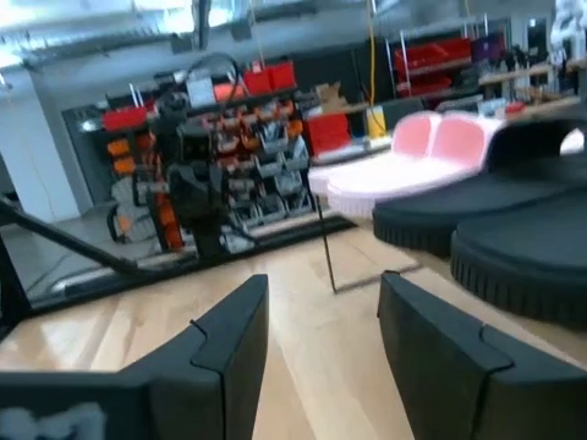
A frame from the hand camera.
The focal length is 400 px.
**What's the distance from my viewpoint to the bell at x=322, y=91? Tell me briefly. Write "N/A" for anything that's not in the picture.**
N/A

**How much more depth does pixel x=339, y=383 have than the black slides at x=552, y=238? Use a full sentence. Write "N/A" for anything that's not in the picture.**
The distance from the camera to pixel x=339, y=383 exceeds that to the black slides at x=552, y=238 by 20.9cm.

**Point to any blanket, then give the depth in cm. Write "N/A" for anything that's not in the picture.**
N/A

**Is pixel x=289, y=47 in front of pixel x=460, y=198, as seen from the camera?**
No

